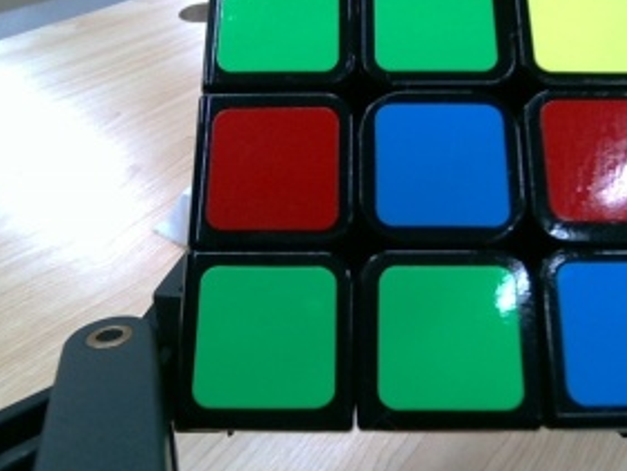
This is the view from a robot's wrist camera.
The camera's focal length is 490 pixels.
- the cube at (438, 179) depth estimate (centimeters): 7
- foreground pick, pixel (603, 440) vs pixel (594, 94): pixel (594, 94)
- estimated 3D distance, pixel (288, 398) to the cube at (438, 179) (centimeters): 4
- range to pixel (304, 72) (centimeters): 7
